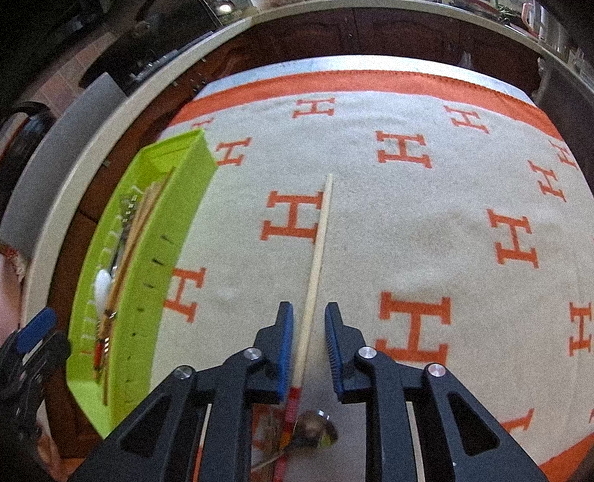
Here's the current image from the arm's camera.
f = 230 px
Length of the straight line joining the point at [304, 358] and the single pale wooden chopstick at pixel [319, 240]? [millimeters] 78
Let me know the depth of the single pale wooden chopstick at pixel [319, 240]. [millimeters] 155
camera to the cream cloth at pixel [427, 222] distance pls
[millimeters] 142
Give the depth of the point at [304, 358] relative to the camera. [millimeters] 127
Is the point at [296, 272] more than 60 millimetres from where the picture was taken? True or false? True
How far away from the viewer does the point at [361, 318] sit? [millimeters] 129
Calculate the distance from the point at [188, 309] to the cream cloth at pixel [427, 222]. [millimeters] 190
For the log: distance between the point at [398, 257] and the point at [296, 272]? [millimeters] 68
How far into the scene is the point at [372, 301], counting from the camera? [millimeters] 132
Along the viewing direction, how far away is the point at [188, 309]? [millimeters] 158
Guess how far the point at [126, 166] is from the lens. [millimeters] 294
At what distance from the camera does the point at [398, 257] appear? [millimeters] 138
